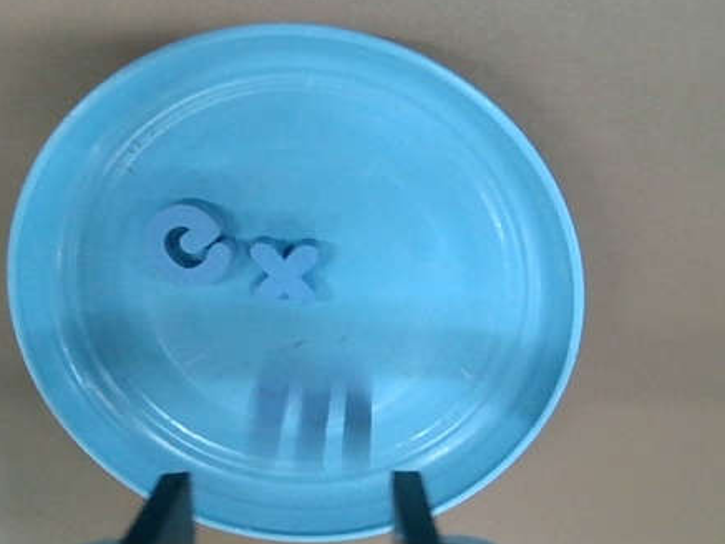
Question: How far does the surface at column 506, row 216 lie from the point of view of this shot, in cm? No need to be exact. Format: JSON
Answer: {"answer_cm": 22}

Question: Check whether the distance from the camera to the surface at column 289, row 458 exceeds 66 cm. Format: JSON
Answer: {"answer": false}

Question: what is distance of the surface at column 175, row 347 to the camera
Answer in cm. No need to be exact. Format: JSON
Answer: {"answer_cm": 25}

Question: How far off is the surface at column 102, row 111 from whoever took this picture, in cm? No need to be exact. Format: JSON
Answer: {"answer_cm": 20}

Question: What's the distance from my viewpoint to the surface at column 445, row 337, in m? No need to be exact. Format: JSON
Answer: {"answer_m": 0.24}

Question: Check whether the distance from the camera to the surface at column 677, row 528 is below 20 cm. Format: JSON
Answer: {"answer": false}

